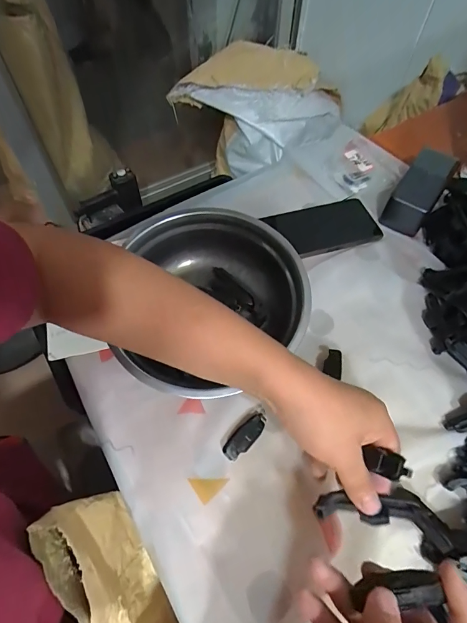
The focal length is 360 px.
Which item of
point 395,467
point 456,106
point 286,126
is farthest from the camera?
point 286,126

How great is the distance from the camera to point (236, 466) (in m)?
0.330

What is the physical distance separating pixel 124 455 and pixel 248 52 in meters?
1.040

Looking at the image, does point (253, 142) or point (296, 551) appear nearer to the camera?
point (296, 551)

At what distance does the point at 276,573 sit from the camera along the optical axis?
11.31 inches

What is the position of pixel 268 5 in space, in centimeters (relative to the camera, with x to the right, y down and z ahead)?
(10.0, -88.8, 103.9)

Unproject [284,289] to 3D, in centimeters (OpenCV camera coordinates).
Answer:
(5.5, -2.4, 38.5)

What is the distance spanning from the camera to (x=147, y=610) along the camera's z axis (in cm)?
32.3

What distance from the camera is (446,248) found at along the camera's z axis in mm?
452

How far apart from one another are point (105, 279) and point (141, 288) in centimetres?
2.4

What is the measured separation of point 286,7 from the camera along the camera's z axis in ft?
3.259

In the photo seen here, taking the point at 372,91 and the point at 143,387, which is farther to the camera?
the point at 372,91

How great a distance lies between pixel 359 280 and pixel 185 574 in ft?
1.154

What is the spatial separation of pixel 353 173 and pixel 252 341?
397mm

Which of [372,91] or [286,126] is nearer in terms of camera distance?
[286,126]

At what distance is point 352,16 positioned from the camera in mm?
1102

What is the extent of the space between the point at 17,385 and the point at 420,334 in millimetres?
979

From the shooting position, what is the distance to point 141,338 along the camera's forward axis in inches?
10.21

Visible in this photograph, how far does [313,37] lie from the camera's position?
110.4cm

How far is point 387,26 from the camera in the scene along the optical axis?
3.764 ft

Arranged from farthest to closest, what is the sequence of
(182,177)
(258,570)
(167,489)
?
(182,177) → (167,489) → (258,570)

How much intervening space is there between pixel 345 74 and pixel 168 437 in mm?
1381

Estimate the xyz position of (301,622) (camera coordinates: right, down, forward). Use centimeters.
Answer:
(5.1, 23.1, 26.6)
